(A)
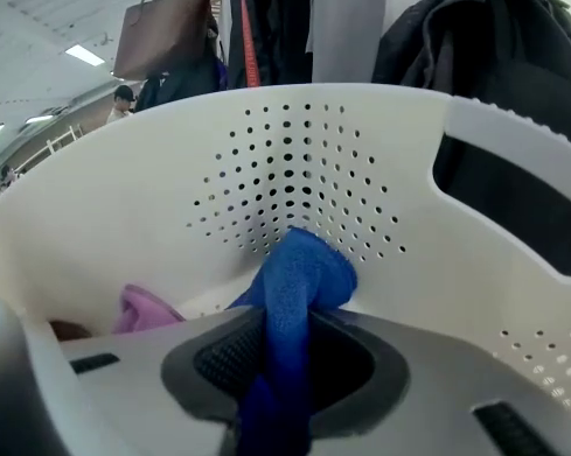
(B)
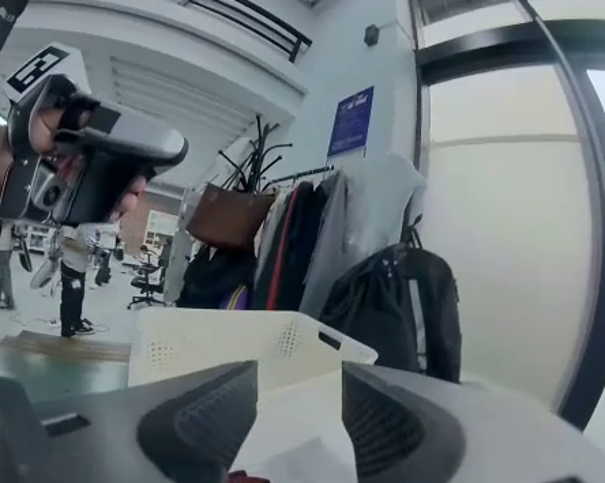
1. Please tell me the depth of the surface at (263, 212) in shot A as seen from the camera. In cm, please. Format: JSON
{"estimate_cm": 12.7}
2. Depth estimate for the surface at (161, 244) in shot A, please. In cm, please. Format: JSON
{"estimate_cm": 9.7}
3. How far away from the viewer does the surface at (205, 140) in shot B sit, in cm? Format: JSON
{"estimate_cm": 294.8}
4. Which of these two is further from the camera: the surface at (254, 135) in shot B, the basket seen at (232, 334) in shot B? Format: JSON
{"estimate": "surface at (254, 135) in shot B"}
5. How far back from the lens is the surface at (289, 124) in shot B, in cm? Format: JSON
{"estimate_cm": 183.0}
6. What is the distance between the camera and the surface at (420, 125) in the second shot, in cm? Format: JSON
{"estimate_cm": 106.4}
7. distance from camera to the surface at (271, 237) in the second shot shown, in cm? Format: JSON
{"estimate_cm": 87.0}
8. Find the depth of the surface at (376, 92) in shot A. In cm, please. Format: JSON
{"estimate_cm": 6.2}
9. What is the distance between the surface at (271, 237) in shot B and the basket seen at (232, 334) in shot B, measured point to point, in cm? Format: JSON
{"estimate_cm": 52.4}
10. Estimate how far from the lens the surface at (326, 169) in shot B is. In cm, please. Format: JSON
{"estimate_cm": 100.7}
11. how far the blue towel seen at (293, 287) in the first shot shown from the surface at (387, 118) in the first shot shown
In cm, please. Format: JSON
{"estimate_cm": 9.9}
